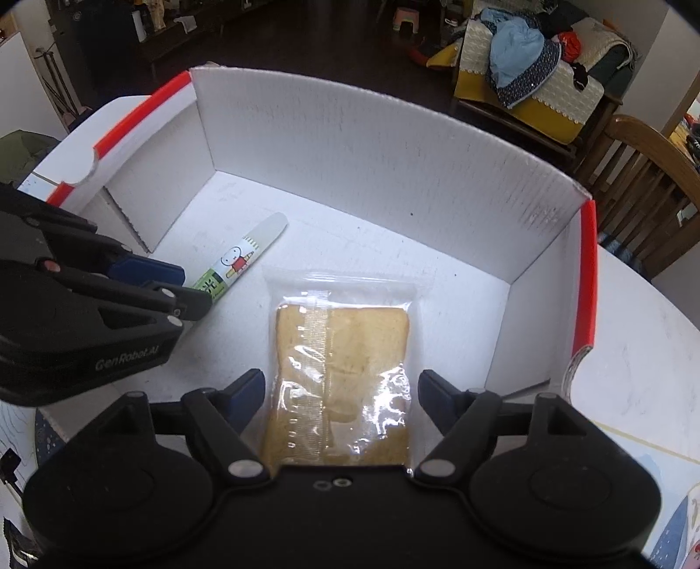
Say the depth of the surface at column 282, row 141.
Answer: 210mm, roughly.
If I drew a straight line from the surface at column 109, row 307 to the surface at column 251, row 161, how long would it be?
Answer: About 193mm apart.
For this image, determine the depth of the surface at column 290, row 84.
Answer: About 167mm from the camera.
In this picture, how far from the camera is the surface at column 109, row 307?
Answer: About 83mm.
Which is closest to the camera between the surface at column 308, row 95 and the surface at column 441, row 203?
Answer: Looks like the surface at column 308, row 95.
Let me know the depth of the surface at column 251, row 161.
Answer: I'd say 240mm.
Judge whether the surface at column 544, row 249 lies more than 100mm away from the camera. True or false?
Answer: True
